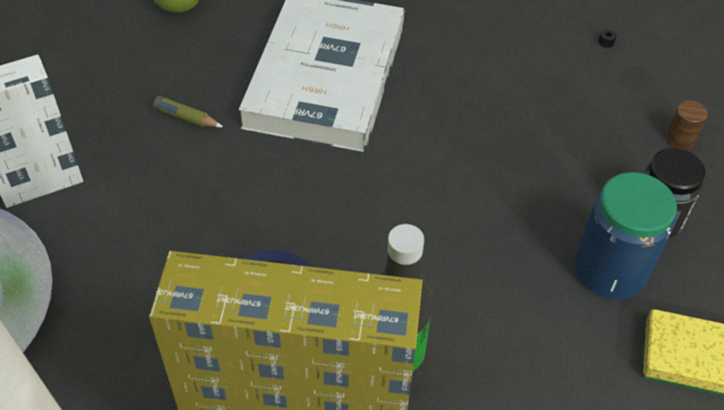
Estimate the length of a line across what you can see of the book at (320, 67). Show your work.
Physical size ≈ 16.6 cm
Opposite edges: (264, 50), (384, 87)
Apparent size = √((384 - 264)² + (87 - 50)²) = 126 px
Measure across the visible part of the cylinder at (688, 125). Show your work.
Physical size ≈ 3.4 cm
Opposite edges: (673, 119), (699, 131)
Apparent size = √((699 - 673)² + (131 - 119)²) = 29 px
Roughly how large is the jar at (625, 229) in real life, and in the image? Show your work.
Physical size ≈ 14.3 cm
Opposite edges: (596, 293), (651, 176)
Apparent size = √((651 - 596)² + (293 - 176)²) = 129 px
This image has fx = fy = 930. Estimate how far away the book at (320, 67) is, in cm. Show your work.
Distance from the camera = focal length × physical size / apparent size = 930 × 16.6 / 126 = 122.5 cm
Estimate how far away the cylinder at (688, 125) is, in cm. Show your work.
Distance from the camera = focal length × physical size / apparent size = 930 × 3.4 / 29 = 109.0 cm
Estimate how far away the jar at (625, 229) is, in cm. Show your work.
Distance from the camera = focal length × physical size / apparent size = 930 × 14.3 / 129 = 103.1 cm
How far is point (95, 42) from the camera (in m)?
1.259
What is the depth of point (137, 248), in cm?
105.4
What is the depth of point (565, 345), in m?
0.989
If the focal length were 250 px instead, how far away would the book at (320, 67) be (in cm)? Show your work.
Distance from the camera = focal length × physical size / apparent size = 250 × 16.6 / 126 = 32.9 cm
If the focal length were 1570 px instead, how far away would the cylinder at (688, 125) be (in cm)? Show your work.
Distance from the camera = focal length × physical size / apparent size = 1570 × 3.4 / 29 = 184.1 cm
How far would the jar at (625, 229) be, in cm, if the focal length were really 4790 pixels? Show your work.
Distance from the camera = focal length × physical size / apparent size = 4790 × 14.3 / 129 = 531.0 cm
